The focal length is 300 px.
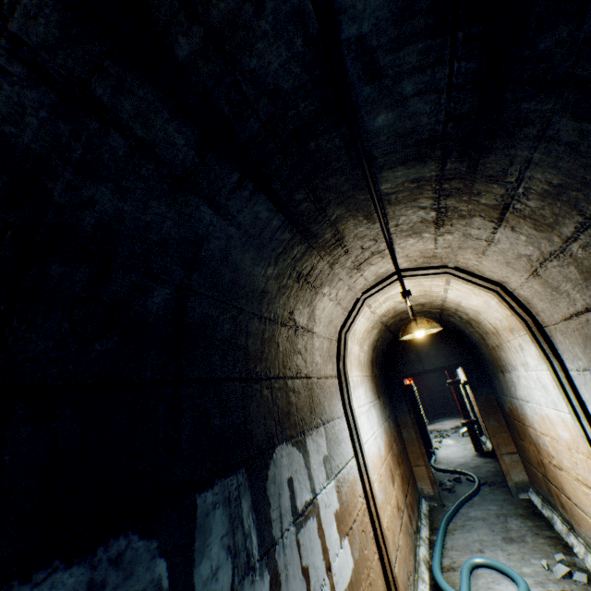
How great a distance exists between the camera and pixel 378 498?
2805mm

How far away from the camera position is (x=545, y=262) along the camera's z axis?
1.72 metres

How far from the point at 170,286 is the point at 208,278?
188 millimetres

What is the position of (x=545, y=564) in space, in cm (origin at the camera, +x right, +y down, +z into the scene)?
(261, 282, 309)

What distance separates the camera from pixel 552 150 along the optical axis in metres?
1.11

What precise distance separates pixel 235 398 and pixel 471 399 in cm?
953

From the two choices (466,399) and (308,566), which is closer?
(308,566)

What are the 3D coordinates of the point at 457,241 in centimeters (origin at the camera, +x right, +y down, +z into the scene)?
(115, -38, 209)

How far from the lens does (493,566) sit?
3199 millimetres

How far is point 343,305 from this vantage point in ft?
8.89

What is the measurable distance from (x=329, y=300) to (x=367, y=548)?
1.83 metres

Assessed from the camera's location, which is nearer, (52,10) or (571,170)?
(52,10)

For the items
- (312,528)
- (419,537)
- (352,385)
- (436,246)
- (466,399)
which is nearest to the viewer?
(312,528)

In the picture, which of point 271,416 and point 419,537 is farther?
point 419,537

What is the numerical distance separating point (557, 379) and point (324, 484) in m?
1.89

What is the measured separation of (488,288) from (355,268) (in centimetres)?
120

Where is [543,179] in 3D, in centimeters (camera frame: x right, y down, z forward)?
(105, -49, 125)

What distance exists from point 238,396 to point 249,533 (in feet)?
1.63

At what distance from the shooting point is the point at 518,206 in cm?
149

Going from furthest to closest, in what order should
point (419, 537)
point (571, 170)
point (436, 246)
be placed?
point (419, 537) → point (436, 246) → point (571, 170)

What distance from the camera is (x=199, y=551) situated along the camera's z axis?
90 centimetres

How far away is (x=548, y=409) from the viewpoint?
9.08 ft

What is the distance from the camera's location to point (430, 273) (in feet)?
8.99
